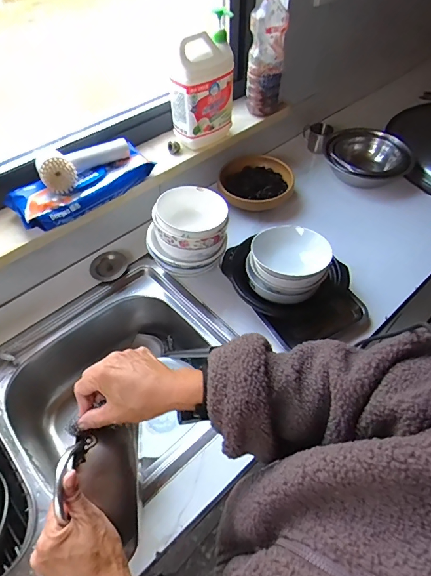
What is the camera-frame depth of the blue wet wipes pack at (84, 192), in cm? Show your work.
Opposite edges: (17, 215), (138, 152)
True size across the view: about 29.5 cm
Size in pixels = sqrt((138 - 17)^2 + (215 - 152)^2) = 136 px
Focal length: about 370 px
Distance = focal length * true size / size in pixels = 370 * 29.5 / 136 = 80.3 cm
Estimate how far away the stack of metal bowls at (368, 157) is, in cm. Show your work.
Opposite edges: (325, 157), (412, 157)
True size across the view: about 25.1 cm
Size in pixels = 412 - 325 = 87 px
Distance = focal length * true size / size in pixels = 370 * 25.1 / 87 = 106.7 cm
